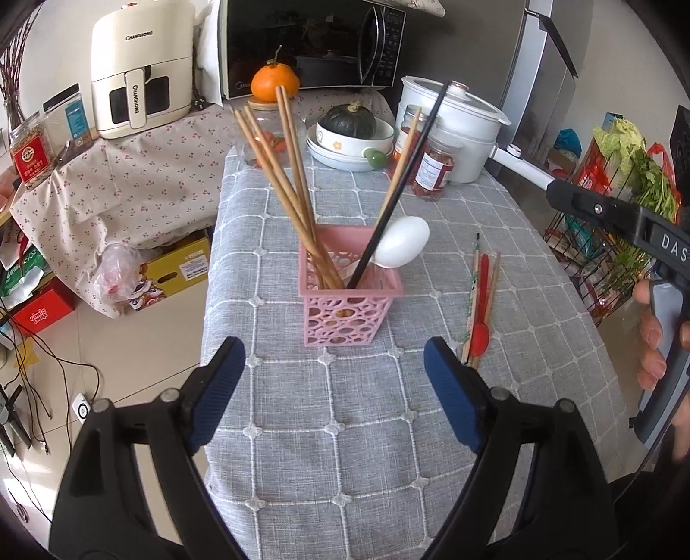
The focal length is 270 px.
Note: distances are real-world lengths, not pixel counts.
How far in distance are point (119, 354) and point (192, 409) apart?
65.7 centimetres

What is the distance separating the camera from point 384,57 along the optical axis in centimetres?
48.8

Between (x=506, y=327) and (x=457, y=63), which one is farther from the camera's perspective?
(x=457, y=63)

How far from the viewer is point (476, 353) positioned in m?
0.252

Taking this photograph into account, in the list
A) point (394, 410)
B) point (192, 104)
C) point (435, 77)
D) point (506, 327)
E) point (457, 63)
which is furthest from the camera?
point (435, 77)

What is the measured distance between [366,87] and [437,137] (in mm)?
324

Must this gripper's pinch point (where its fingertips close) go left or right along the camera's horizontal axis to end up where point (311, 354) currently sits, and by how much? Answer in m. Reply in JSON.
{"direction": "left", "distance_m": 0.021}

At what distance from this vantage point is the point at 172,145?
0.424m

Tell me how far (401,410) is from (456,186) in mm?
444

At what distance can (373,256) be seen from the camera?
0.199 metres

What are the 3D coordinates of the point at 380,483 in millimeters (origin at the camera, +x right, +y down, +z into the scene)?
(40, 181, 169)

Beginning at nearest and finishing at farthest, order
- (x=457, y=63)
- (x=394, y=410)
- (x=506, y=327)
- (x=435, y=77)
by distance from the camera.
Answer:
(x=394, y=410) → (x=506, y=327) → (x=457, y=63) → (x=435, y=77)

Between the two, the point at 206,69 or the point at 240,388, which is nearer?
the point at 240,388

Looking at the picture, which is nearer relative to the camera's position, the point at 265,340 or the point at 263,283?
the point at 265,340

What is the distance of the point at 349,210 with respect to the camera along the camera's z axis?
38.8 cm

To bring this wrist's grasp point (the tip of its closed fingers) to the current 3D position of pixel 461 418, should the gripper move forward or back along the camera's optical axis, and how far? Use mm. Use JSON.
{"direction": "back", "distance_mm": 61}

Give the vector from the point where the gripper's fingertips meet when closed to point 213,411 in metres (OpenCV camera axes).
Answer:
(-0.040, 0.013, -0.056)

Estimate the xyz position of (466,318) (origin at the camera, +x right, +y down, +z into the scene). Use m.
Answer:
(0.162, 0.058, 0.291)

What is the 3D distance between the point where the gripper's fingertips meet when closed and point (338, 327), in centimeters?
9.7

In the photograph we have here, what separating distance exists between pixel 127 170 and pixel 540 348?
0.760 metres

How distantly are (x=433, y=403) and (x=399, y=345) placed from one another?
72mm

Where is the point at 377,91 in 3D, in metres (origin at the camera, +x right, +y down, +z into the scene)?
(0.125, -0.514, 0.623)

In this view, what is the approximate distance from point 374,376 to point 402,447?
0.249 ft

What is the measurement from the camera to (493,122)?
1.187ft

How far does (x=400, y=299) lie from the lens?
30.1cm

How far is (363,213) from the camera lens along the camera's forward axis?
0.386m

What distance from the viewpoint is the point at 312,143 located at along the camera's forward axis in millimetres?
433
